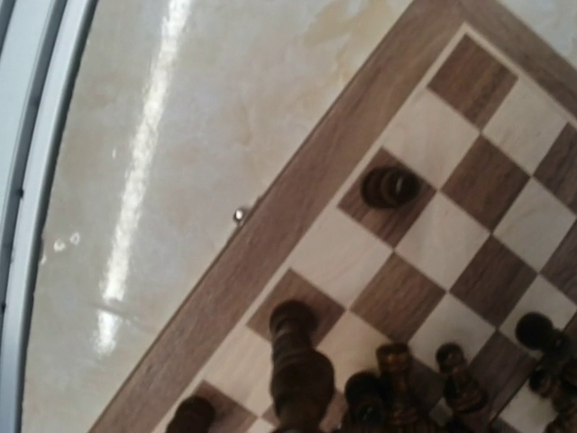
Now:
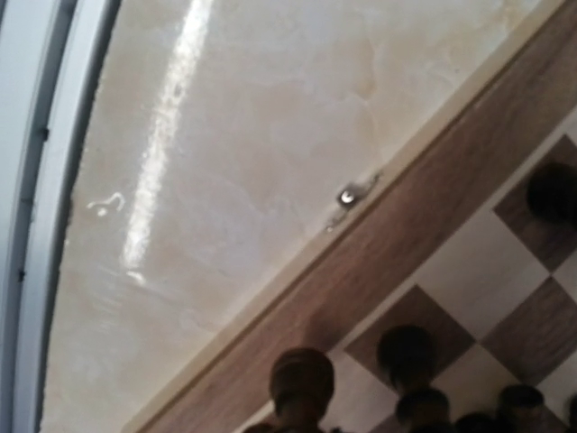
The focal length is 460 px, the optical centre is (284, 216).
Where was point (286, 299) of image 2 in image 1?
[198, 289]
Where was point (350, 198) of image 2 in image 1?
[241, 215]
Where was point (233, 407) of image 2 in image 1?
[170, 385]
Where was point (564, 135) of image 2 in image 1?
[381, 147]
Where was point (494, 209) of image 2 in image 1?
[338, 205]
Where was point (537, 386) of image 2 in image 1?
[408, 343]
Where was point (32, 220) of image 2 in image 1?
[12, 261]
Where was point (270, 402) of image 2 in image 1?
[197, 377]
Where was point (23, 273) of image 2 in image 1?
[5, 305]
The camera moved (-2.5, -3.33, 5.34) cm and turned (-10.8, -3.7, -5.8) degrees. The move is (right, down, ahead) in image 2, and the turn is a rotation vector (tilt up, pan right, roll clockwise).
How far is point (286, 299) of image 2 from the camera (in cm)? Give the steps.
Same point in image 1: (198, 289)
Lens distortion: small
Corrected for the turn = (198, 289) rotated by (10.8, 3.7, 5.8) degrees = (227, 194)
Disparity in y = 194 - 299 = -105 px
Pixels from centre = 194 - 216 = -22 px
Depth = (focal length × move down - pixels from centre × move ahead) / disparity = (460 × (-3.33) - (-22) × 5.34) / (-105) = (-1531.8 - (-117.48)) / (-105) = -1414.32 / (-105) = 13.5 cm
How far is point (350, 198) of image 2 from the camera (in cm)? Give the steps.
Same point in image 1: (241, 215)
Lens distortion: small
Corrected for the turn = (241, 215) rotated by (10.8, 3.7, 5.8) degrees = (275, 125)
Disparity in x = 275 - 350 = -75 px
Pixels from centre = 275 - 284 = -9 px
Depth = (focal length × move right - pixels from centre × move ahead) / disparity = (460 × (-2.5) - (-9) × 5.34) / (-75) = (-1150 - (-48.06)) / (-75) = -1101.94 / (-75) = 14.7 cm
